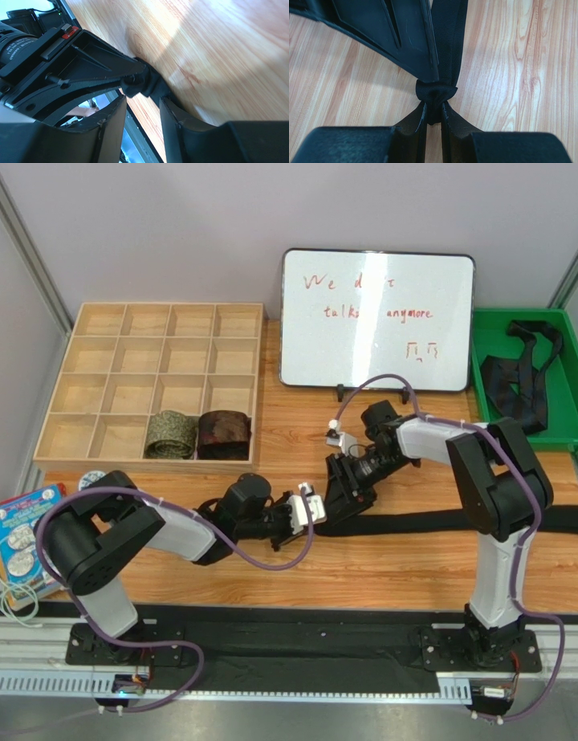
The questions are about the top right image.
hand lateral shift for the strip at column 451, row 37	1.7 centimeters right
